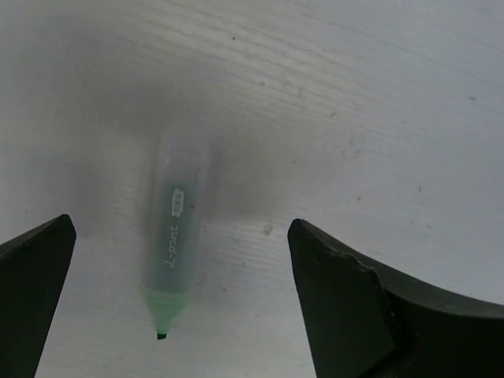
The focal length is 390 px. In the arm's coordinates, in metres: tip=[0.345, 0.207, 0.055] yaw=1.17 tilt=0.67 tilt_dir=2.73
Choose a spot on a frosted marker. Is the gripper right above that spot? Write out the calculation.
Frosted marker: at (172, 239)
Going straight down, the gripper lands at: (182, 209)
Error right in the image ≈ -0.005 m
Error up in the image ≈ -0.015 m
Image right, in the arm's axes = (cos(yaw), sin(yaw)) = (cos(1.17), sin(1.17)) = (0.390, 0.921)
Image up, in the arm's axes = (-sin(yaw), cos(yaw)) = (-0.921, 0.390)
Move = error right · image right + error up · image up = -0.005 · (0.390, 0.921) + (-0.015) · (-0.921, 0.390) = (0.012, -0.010) m
Target = tip + move = (0.345, 0.207) + (0.012, -0.010) = (0.357, 0.197) m
Length of the move = √(0.012² + (-0.010)²) = 0.016 m
Lined up (within 0.02 m)? 0.016 < 0.02, so yes
